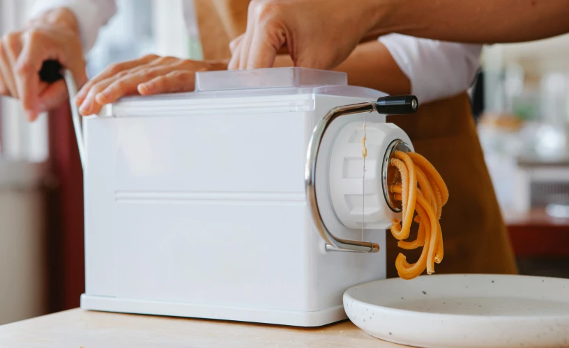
The clear plastic lid seen at (266, 78) sits 30.4 inches from the camera.
The metal crank handle seen at (312, 159) is at a depth of 28.0 inches.
Seen from the camera, the yellow pasta seen at (425, 212) lies at a depth of 28.9 inches.
The distance from the yellow pasta seen at (425, 212) to the pasta maker machine seen at (238, 195) is 5.5 inches.
